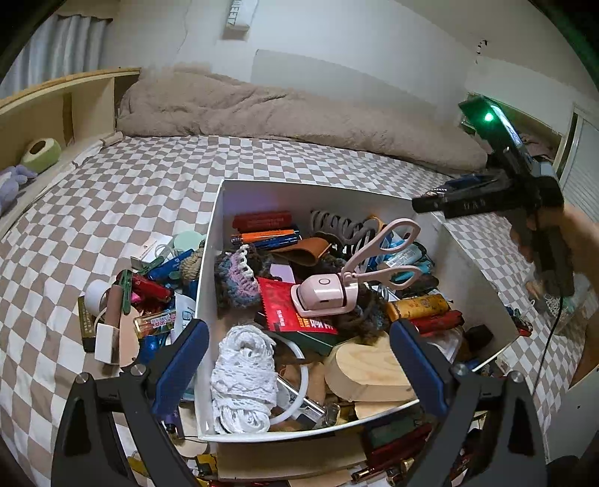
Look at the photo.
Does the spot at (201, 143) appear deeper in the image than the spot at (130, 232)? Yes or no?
yes

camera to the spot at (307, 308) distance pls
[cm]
18.5 centimetres

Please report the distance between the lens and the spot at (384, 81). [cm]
94.0 centimetres

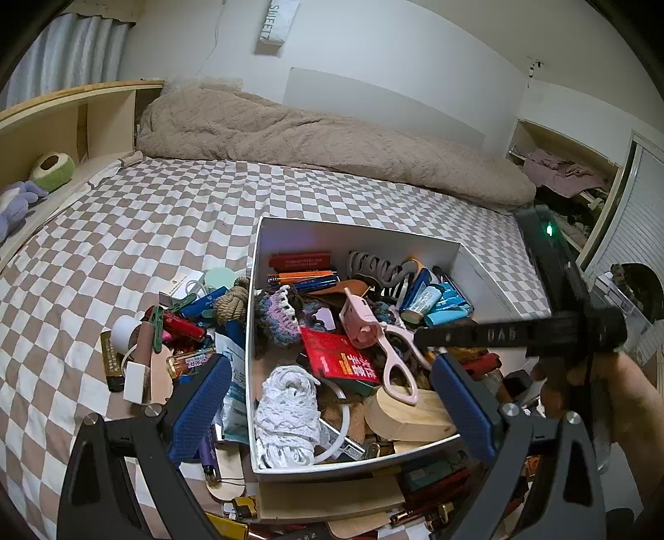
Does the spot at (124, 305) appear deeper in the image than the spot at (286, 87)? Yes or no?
no

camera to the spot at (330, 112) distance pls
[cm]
92.1 centimetres

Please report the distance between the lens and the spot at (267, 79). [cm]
83.7 centimetres

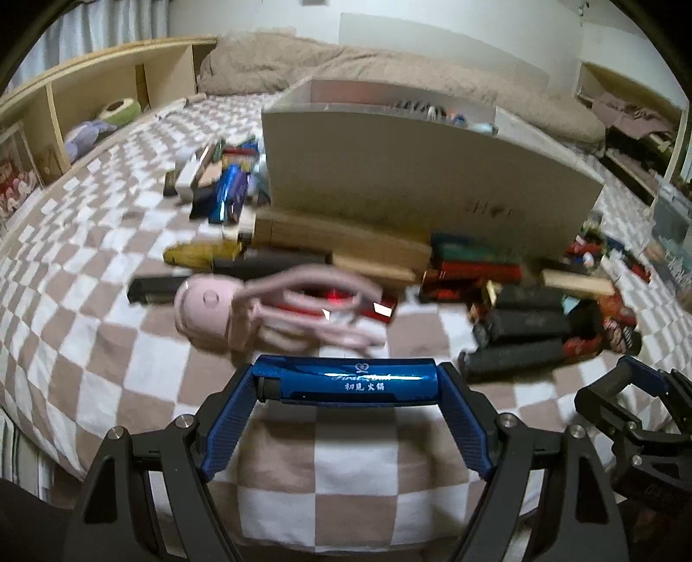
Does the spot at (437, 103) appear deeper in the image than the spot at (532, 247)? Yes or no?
yes

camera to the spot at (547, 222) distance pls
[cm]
18.7 centimetres

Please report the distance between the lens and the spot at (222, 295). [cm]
12.5 centimetres

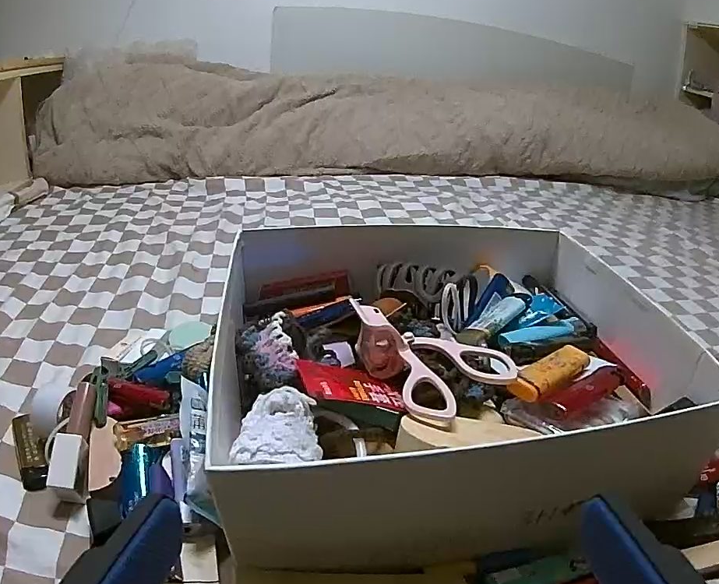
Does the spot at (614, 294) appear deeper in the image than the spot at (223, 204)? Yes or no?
no

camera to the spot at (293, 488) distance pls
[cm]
17.6 centimetres

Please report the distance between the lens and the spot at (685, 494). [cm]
25.6 centimetres

